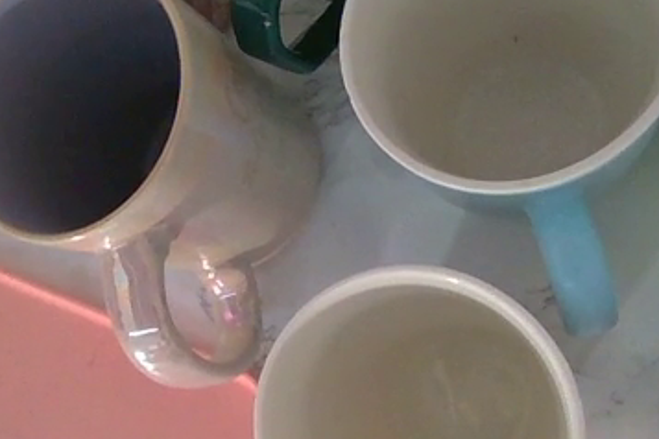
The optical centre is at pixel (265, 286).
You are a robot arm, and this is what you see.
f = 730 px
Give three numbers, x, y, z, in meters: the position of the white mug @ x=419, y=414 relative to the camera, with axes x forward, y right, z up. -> (0.271, 0.058, -0.048)
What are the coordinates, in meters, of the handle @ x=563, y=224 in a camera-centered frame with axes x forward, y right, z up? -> (0.175, 0.072, 0.015)
